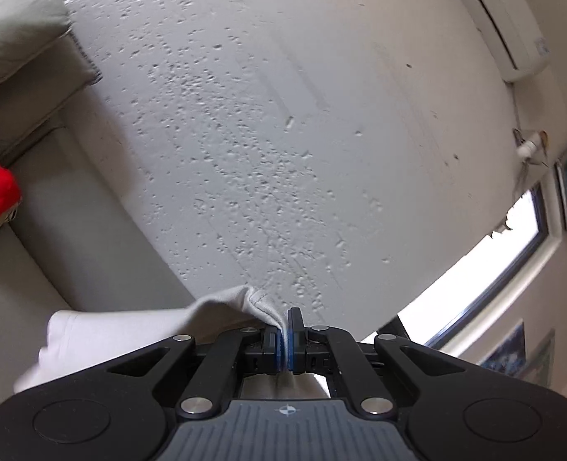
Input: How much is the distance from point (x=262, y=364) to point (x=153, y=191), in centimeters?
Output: 88.3 centimeters
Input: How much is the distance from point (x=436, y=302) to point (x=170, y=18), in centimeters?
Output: 152.3 centimeters
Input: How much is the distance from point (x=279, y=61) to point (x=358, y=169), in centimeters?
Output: 42.9 centimeters
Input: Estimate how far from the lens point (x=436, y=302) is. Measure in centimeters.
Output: 124.1 centimeters
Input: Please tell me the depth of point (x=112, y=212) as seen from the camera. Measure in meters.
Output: 0.786 meters
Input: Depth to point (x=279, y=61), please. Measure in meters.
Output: 0.854 meters
